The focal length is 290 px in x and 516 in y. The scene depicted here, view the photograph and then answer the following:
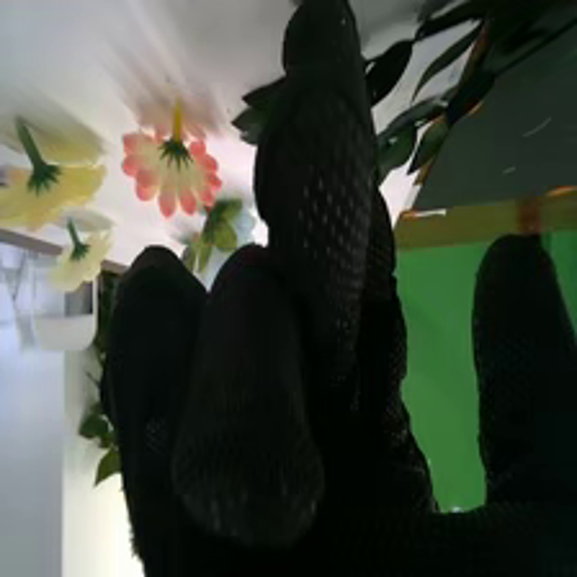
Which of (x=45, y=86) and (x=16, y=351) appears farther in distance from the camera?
(x=16, y=351)

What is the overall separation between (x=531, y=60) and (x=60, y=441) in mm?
3129

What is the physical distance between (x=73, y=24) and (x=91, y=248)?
5.92 inches

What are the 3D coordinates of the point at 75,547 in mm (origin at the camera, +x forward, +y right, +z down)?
(2426, -1810, 1237)

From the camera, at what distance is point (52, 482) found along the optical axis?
236.7cm

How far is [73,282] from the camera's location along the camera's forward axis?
0.21 meters

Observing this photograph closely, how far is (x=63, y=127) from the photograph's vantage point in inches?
4.82

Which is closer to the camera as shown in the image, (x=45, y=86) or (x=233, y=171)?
(x=45, y=86)

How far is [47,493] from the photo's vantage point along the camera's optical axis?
2.37 metres

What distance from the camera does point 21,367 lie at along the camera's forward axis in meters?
2.43

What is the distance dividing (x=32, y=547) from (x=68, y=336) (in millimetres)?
995

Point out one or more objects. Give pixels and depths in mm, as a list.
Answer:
- pink-edged flower [171,171]: 117 mm
- yellow flower [50,186]: 124 mm

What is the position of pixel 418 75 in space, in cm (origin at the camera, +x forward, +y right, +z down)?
(11.1, 4.9, -4.5)

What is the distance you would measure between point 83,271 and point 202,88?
0.16 m

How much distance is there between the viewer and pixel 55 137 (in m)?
0.13

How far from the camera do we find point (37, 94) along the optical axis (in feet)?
0.35

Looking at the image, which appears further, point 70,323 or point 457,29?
point 70,323

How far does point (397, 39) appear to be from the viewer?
9.5cm
